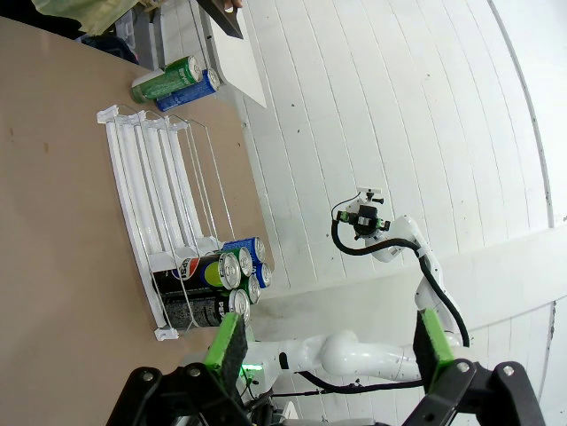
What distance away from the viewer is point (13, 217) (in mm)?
270

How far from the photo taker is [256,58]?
74.95 inches

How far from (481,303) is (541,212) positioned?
764mm

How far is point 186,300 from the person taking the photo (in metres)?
0.474

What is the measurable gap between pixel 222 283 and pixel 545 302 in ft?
7.797

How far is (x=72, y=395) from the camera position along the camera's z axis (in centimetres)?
29.0

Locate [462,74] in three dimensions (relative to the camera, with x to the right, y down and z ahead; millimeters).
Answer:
(1095, -975, 1666)

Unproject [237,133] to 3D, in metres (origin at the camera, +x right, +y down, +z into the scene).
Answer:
(-0.176, -0.326, 1.050)

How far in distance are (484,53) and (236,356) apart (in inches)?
90.30

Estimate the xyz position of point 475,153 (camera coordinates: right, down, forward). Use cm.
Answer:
(117.5, -47.4, 175.4)

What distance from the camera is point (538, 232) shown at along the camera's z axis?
1745 mm

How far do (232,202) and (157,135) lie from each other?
35.1cm

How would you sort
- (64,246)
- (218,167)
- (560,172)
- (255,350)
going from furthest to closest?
(560,172)
(255,350)
(218,167)
(64,246)

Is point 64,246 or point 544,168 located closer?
point 64,246

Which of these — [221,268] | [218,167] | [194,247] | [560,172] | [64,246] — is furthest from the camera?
[560,172]

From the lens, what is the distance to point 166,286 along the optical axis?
0.484 metres

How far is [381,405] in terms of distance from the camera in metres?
2.185

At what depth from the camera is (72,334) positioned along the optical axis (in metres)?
0.322

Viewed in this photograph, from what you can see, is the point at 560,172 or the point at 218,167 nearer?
the point at 218,167

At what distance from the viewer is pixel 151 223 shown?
0.518 m

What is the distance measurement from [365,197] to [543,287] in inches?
72.31

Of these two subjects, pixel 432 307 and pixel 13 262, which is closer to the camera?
pixel 13 262

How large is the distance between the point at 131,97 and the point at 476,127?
1.945m
